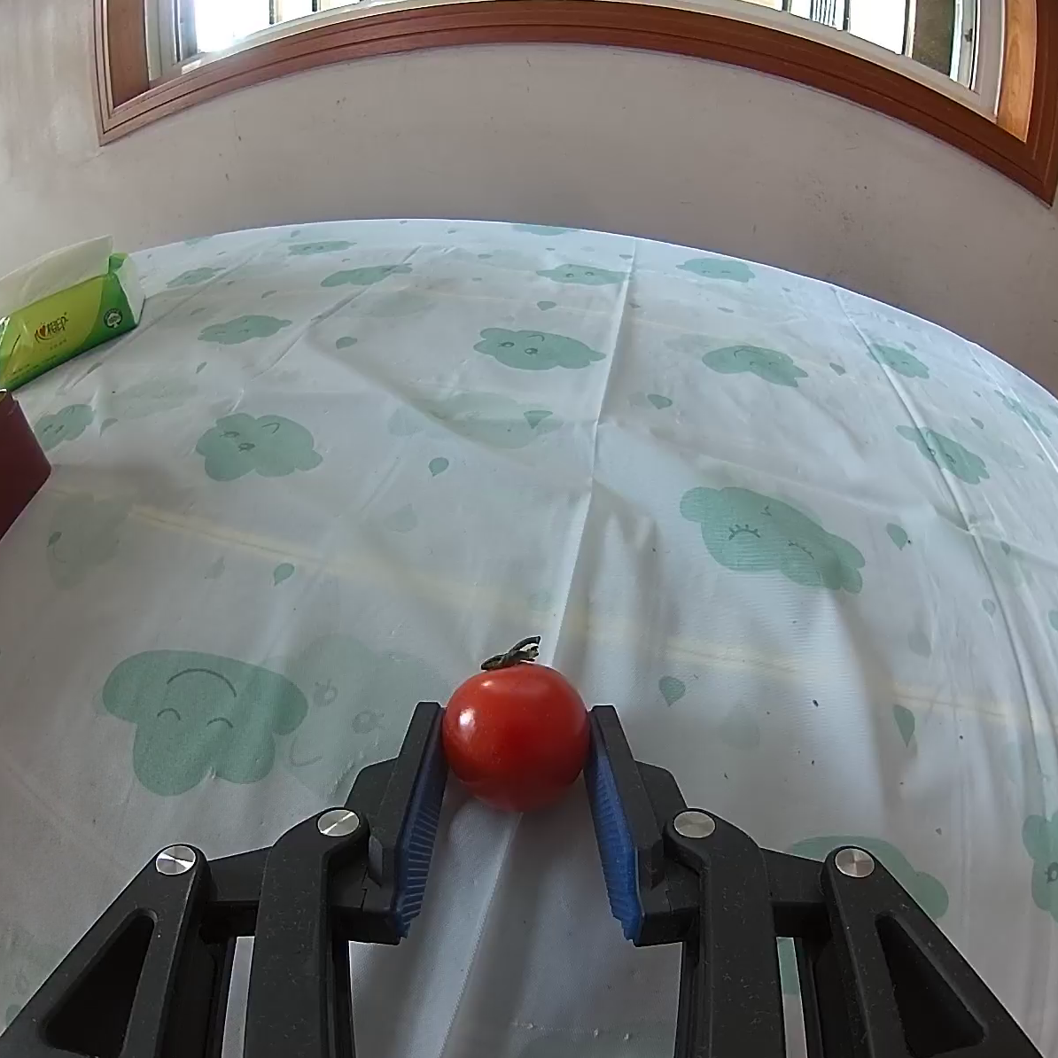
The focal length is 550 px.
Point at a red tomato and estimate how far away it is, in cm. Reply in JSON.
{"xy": [514, 733], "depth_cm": 10.1}
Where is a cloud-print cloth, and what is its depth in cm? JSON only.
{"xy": [687, 474], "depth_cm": 19.2}
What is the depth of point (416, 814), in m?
0.084
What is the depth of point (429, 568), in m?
0.162
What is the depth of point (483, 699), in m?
0.105
